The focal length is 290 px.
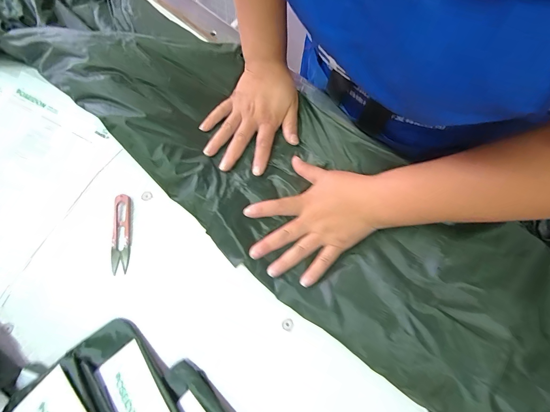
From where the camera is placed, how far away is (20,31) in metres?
0.392

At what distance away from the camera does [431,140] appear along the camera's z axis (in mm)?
339

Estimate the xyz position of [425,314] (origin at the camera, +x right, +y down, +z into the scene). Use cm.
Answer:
(15.2, 11.0, 29.1)

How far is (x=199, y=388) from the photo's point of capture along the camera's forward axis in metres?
0.313

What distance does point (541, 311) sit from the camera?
0.948 feet

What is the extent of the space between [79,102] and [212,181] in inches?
8.00

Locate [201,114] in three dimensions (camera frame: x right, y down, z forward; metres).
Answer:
(-0.105, -0.131, 0.409)

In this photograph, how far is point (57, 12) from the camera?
459 mm

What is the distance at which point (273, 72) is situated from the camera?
377mm

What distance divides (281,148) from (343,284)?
0.196m

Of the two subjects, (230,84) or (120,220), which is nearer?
(120,220)

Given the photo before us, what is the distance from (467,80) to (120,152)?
0.408 metres

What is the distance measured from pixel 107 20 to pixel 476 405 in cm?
70.7

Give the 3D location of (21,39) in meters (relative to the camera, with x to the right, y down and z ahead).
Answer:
(-0.339, -0.223, 0.384)

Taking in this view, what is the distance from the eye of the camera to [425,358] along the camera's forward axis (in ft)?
0.898

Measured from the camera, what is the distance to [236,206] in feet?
1.168

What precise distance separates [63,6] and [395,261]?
24.99 inches

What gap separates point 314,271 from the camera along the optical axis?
0.335 metres

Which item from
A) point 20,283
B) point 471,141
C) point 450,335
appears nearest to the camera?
point 450,335

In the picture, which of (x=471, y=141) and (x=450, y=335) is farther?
(x=471, y=141)

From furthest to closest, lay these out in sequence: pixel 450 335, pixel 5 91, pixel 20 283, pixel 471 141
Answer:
pixel 5 91, pixel 20 283, pixel 471 141, pixel 450 335

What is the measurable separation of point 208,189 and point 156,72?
177 millimetres

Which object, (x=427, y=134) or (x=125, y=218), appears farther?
(x=125, y=218)
